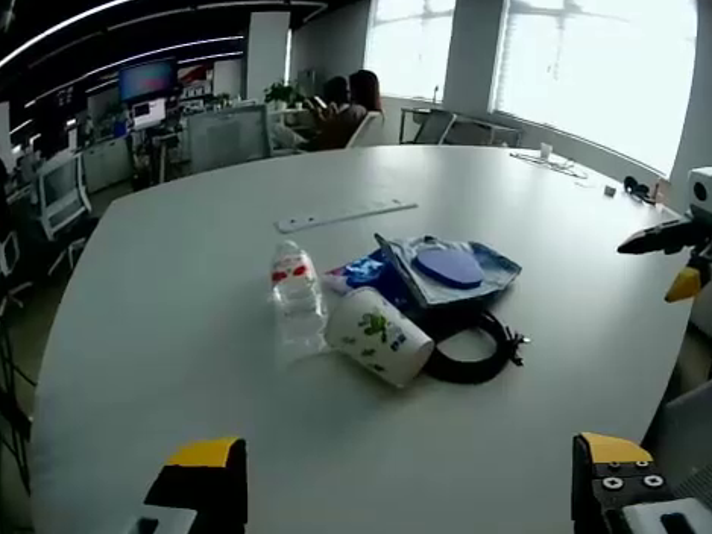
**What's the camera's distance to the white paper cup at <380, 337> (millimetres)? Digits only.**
263

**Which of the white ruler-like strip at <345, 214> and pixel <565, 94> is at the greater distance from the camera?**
pixel <565, 94>

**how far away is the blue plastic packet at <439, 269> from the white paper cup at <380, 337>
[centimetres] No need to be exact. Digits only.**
15

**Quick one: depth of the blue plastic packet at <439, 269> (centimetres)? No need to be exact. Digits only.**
37

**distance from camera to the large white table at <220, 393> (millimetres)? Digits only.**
269

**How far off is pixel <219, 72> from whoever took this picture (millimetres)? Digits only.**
4857

